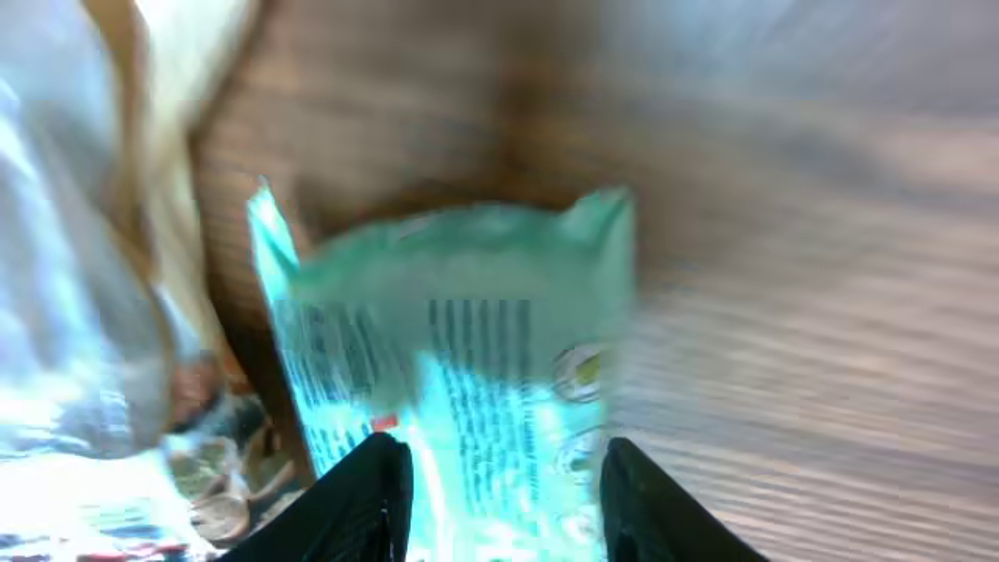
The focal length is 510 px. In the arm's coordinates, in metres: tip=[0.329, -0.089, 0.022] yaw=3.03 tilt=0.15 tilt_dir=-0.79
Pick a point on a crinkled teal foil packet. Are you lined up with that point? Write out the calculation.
Crinkled teal foil packet: at (455, 313)
Where the gripper would land: (502, 431)
Gap right in the image ≈ -0.009 m
Gap up in the image ≈ 0.025 m
Image right, in the arm's axes = (cos(yaw), sin(yaw)) = (cos(3.03), sin(3.03)) = (-0.994, 0.111)
Image up, in the arm's axes = (-sin(yaw), cos(yaw)) = (-0.111, -0.994)
Move = gap right · image right + gap up · image up = -0.009 · (-0.994, 0.111) + 0.025 · (-0.111, -0.994) = (0.006, -0.026) m
Target = tip + move = (0.329, -0.089) + (0.006, -0.026) = (0.335, -0.115) m
Distance to move = √(0.006² + (-0.026)²) = 0.027 m
Lined up (within 0.02 m)? 0.027 ≥ 0.02, so no
